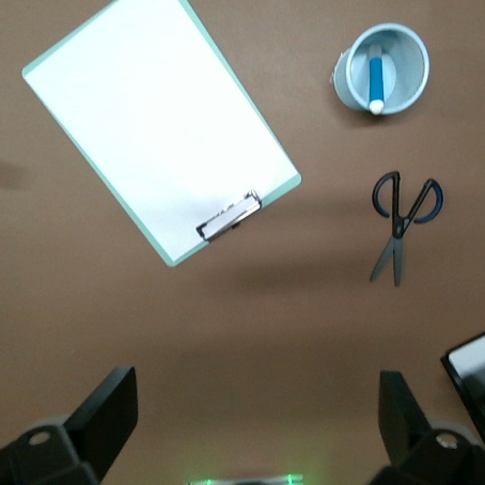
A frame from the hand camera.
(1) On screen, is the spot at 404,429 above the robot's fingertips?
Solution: No.
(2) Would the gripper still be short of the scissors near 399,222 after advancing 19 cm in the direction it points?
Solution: yes
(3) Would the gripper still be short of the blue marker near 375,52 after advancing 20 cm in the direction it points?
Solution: yes
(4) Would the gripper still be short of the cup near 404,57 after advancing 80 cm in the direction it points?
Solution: no
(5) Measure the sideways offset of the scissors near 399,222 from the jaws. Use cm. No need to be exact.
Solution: Should be 17 cm right.
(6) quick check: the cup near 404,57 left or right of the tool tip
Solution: Should be right.
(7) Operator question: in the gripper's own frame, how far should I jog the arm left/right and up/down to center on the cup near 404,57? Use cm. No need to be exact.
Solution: The in-plane displacement from the gripper axis to the cup near 404,57 amounts to 15 cm right and 22 cm up.
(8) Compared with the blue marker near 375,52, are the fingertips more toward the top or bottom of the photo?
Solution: The fingertips are closer to the bottom edge than the blue marker near 375,52.
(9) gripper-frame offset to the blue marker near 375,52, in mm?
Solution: You'd move 119 mm right, 234 mm up and 361 mm forward.
